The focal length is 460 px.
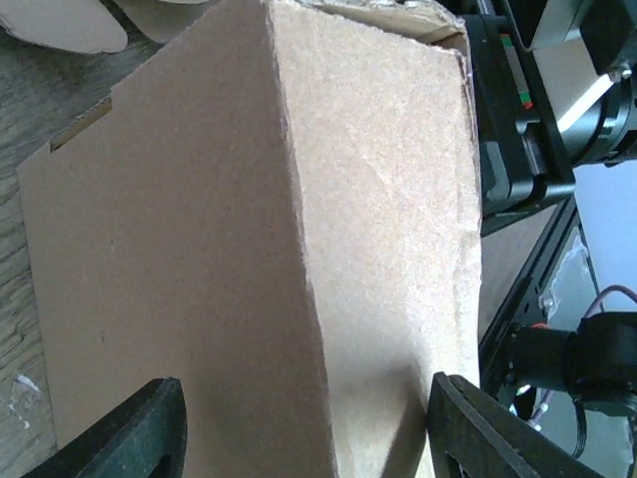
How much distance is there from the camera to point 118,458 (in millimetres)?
64

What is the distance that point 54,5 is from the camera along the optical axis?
0.20 m

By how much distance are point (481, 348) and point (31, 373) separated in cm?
41.8

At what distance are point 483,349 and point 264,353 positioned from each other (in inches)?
17.39

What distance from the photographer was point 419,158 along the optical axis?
105 mm

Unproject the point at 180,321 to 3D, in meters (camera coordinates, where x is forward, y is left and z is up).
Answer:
(0.116, 0.035, -0.021)

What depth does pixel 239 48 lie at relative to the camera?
81mm

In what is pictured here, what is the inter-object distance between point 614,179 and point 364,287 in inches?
27.50

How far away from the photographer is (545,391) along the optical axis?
567 millimetres

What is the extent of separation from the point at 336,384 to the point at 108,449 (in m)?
0.04

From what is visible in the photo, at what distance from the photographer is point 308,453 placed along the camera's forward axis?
0.294 feet

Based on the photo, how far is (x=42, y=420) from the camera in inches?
7.80

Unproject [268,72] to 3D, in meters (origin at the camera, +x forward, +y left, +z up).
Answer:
(0.078, 0.009, 0.029)

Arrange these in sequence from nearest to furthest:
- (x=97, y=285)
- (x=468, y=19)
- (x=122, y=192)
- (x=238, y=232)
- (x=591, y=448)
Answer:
(x=238, y=232) < (x=122, y=192) < (x=97, y=285) < (x=468, y=19) < (x=591, y=448)

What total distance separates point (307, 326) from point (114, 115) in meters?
0.08

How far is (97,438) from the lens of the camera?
6.5 centimetres

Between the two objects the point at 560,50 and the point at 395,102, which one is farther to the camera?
the point at 560,50

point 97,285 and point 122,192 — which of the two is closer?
point 122,192

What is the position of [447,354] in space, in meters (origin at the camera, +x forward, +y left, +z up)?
(0.109, -0.030, -0.027)

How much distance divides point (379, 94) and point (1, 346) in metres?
0.19

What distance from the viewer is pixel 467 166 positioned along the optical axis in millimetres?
116

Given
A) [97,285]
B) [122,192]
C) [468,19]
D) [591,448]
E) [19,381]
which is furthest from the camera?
[591,448]
